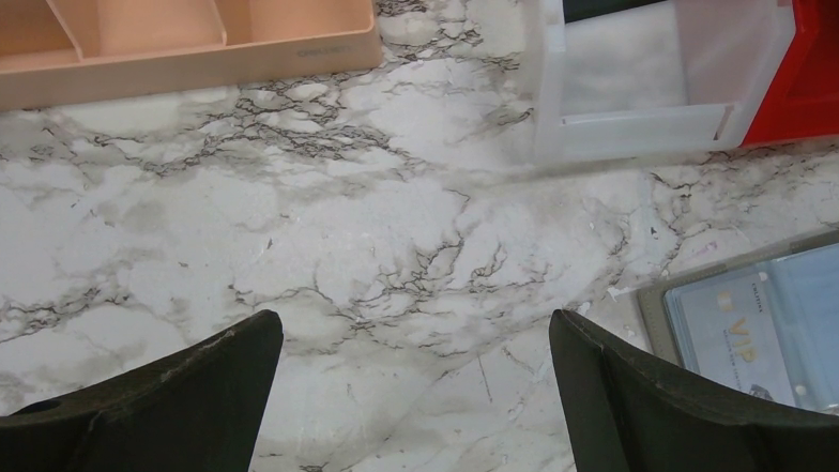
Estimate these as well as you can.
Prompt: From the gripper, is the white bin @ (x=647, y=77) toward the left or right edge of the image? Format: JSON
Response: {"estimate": "right"}

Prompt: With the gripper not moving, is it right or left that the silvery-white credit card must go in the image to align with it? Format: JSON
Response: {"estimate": "left"}

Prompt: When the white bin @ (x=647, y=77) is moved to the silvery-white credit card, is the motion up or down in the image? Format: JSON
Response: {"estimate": "down"}

